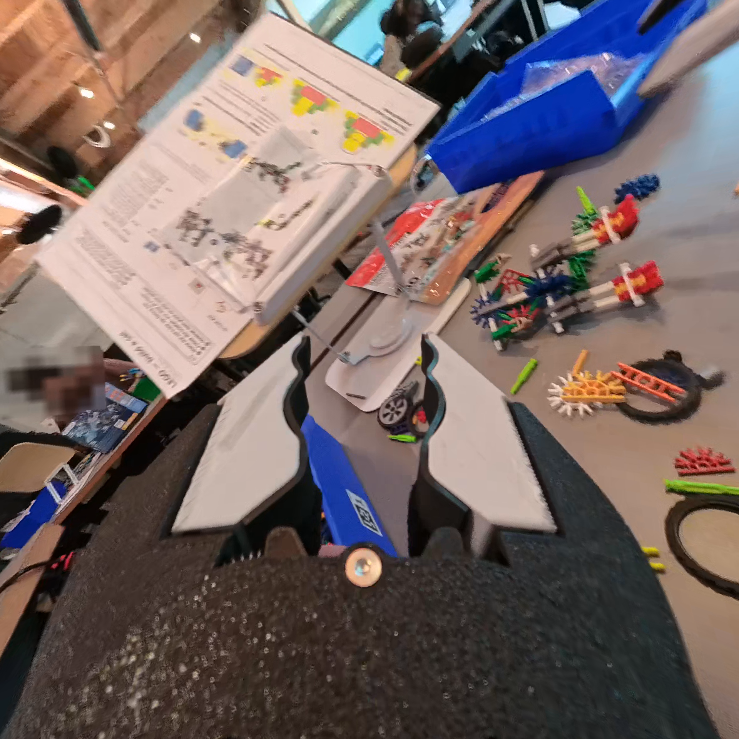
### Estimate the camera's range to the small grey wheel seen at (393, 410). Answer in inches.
14.0 inches.

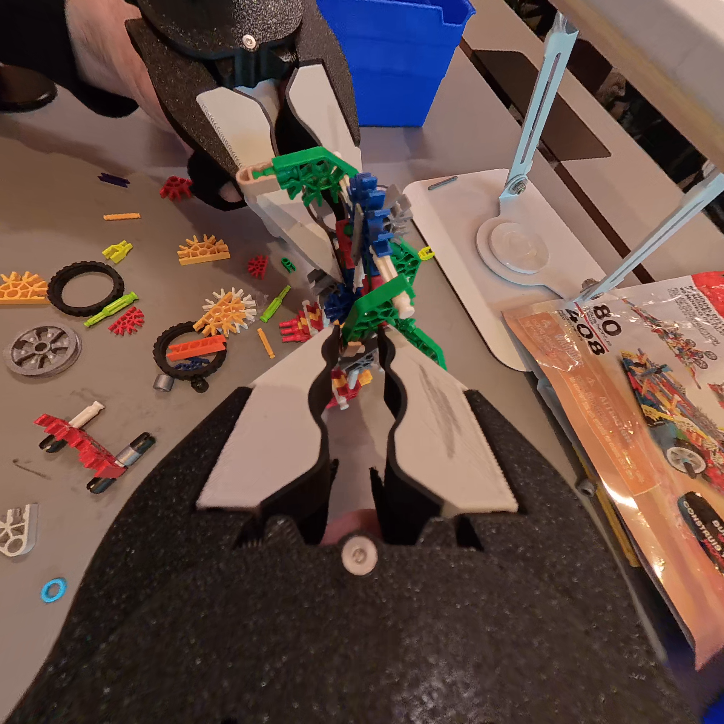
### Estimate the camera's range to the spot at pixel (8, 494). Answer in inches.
6.6 inches.

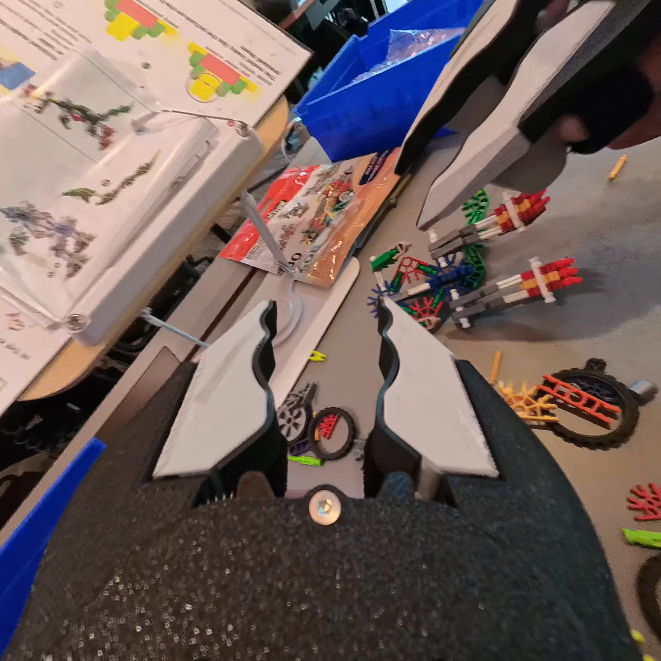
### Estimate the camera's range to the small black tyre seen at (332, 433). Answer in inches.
9.7 inches.

